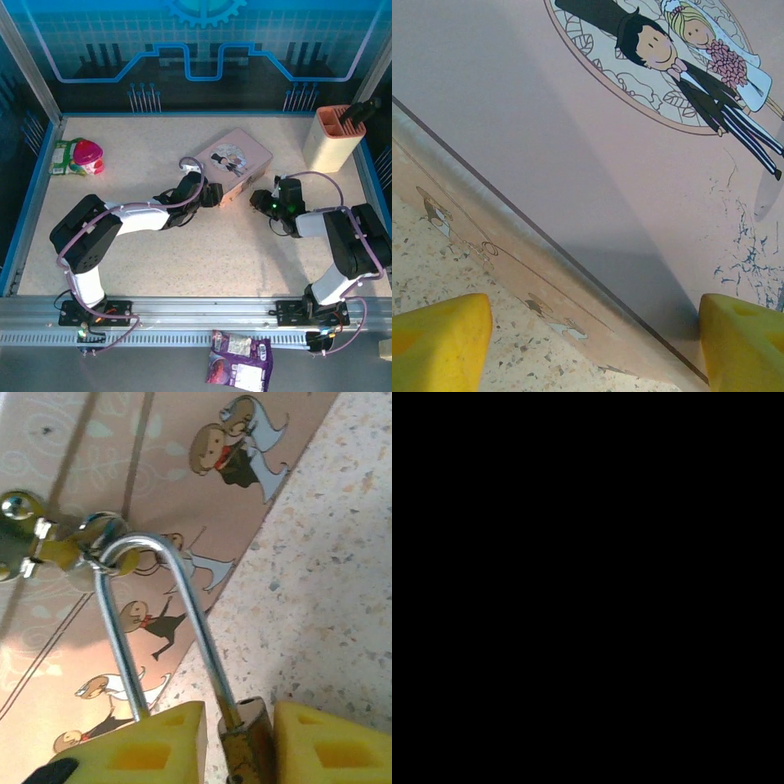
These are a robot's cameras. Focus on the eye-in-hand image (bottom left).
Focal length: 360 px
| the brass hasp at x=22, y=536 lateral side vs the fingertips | Left |
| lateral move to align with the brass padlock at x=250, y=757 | Right by 0.1 inches |
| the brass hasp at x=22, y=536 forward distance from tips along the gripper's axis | 0.4 inches |
